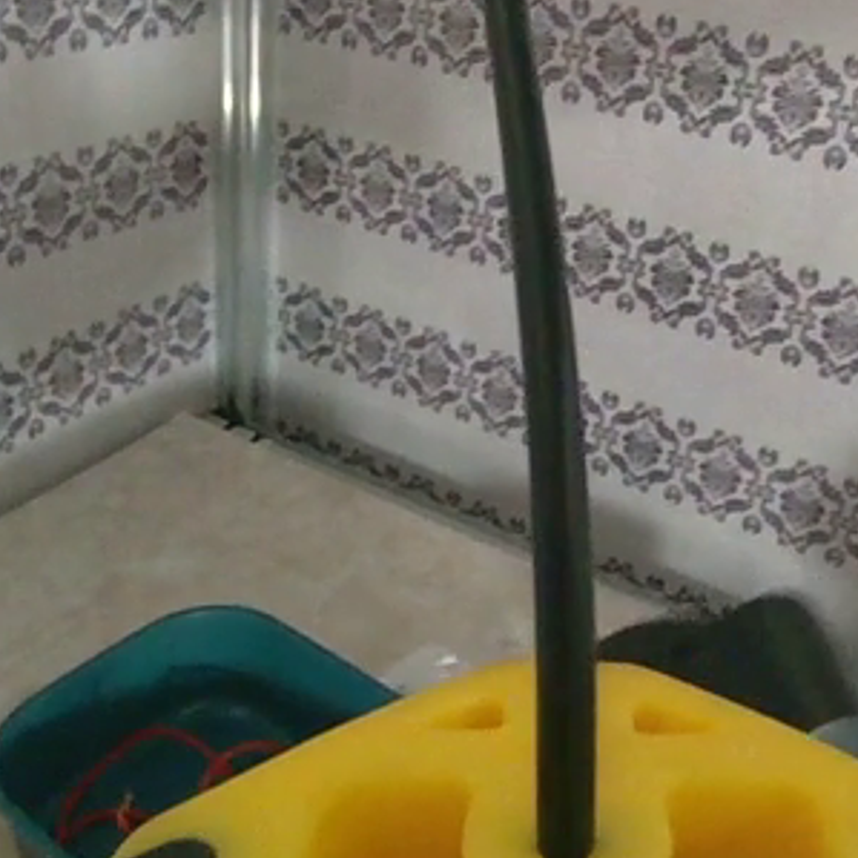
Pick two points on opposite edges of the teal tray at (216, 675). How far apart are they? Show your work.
Actual size ≈ 8.2 cm
Edge pixels: (123, 641), (205, 773)
Size in the image = √((205 - 123)² + (773 - 641)²) = 155 px
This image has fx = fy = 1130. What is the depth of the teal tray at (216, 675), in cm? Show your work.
Distance = focal length × actual size / size in the image = 1130 × 8.2 / 155 = 59.8 cm
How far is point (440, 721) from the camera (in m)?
0.08
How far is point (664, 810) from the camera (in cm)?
7.1
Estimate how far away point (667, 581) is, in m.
0.83
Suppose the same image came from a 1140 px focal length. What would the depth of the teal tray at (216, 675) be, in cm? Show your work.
Distance = focal length × actual size / size in the image = 1140 × 8.2 / 155 = 60.3 cm
